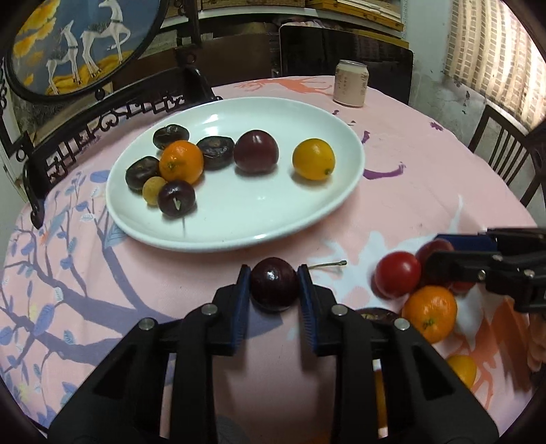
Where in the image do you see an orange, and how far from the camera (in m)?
(429, 312), 0.084 m

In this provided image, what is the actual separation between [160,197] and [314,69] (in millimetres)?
2695

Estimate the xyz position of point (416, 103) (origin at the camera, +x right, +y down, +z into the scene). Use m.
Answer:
(1.068, -0.836, 1.114)

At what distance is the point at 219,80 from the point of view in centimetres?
87.1

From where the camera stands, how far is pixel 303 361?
9.7 centimetres

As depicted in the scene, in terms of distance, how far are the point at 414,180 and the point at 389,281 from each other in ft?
0.50

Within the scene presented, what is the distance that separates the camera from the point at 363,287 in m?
0.13

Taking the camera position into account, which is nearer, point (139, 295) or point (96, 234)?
point (139, 295)

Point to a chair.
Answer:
[505, 150]

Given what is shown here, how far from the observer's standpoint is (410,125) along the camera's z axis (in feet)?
0.98

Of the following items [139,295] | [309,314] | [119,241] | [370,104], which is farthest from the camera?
[370,104]

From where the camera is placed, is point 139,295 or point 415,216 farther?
point 415,216

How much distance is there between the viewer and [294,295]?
110mm

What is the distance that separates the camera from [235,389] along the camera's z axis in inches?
3.37

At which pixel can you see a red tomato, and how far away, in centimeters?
[397, 273], 10.6 centimeters

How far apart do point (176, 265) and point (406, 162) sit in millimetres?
273

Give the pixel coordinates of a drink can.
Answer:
[349, 83]

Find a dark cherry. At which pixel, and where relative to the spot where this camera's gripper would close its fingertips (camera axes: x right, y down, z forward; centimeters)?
(274, 288), offset (0.1, 0.3, -2.5)

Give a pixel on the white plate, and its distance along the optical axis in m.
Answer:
(256, 205), 0.168 m

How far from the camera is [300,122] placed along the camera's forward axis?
0.25 m

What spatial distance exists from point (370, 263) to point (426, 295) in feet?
0.17

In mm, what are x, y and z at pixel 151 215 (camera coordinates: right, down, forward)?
(-103, -1, 158)

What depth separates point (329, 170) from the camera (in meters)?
0.16
